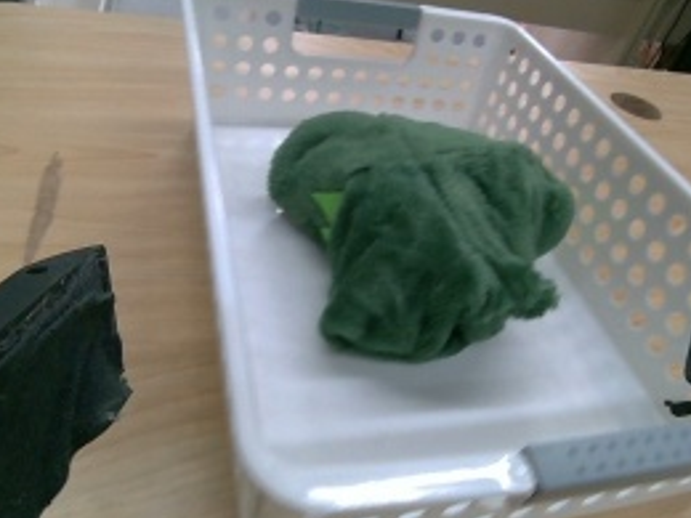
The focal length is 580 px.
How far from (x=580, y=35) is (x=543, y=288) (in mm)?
1968

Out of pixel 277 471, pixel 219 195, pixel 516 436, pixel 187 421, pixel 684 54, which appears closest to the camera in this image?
pixel 277 471

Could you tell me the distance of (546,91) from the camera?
0.338 metres

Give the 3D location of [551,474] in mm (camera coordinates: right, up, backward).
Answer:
(47, -49, -132)

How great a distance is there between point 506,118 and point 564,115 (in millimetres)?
54

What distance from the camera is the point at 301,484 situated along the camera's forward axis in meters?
0.119

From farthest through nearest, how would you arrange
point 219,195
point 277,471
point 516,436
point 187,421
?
point 516,436 > point 187,421 > point 219,195 > point 277,471

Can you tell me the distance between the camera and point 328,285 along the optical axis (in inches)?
10.86

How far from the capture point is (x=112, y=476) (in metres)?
0.191

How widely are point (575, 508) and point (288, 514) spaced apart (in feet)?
0.410

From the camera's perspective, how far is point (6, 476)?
63 millimetres

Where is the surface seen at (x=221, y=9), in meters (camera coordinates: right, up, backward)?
(-0.069, 0.140, -0.319)

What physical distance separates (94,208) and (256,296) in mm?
96

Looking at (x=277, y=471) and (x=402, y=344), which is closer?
(x=277, y=471)

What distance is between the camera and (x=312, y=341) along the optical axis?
24.9 cm

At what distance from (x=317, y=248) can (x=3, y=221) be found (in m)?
0.148

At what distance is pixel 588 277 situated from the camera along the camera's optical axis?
0.304 m

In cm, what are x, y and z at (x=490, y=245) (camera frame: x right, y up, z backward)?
(5.7, 0.5, -22.7)

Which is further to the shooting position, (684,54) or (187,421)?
(684,54)

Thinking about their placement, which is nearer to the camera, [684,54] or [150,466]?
[150,466]

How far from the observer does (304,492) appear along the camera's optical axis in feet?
0.385

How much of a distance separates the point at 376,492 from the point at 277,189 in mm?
187

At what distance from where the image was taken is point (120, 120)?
344 mm
